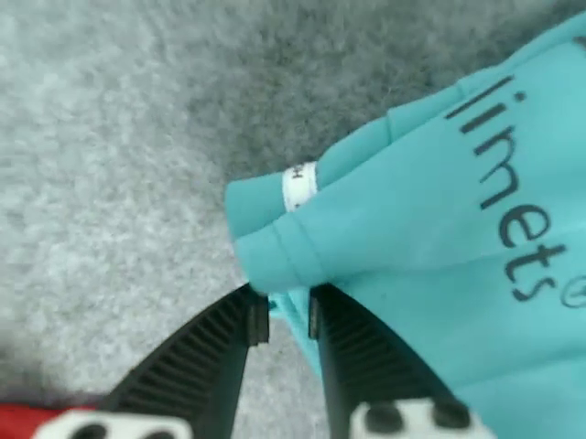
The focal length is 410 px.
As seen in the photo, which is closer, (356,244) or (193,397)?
(193,397)

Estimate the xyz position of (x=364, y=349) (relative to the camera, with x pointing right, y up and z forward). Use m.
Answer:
(0.017, -0.030, 0.096)

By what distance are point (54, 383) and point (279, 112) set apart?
13.3cm

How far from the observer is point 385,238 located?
0.112 meters

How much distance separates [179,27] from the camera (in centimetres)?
11.8

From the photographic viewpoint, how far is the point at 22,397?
16.1 cm

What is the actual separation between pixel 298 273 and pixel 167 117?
0.063 metres

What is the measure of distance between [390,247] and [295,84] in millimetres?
56

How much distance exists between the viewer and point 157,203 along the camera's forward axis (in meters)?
0.136

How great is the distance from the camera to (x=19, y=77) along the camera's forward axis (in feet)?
0.403

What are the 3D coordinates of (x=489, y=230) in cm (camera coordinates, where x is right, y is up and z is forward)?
(5.3, -0.3, 11.1)

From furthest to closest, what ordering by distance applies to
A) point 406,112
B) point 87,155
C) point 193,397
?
point 87,155, point 406,112, point 193,397

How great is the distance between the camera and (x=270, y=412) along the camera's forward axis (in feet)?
0.543

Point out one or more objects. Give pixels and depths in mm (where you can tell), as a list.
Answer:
- teal shirt [439, 230]
- small white label [299, 185]: 121 mm

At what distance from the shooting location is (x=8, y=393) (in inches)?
6.30

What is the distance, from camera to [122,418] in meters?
0.074

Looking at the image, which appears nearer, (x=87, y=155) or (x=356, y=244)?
(x=356, y=244)

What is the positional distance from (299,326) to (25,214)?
98mm
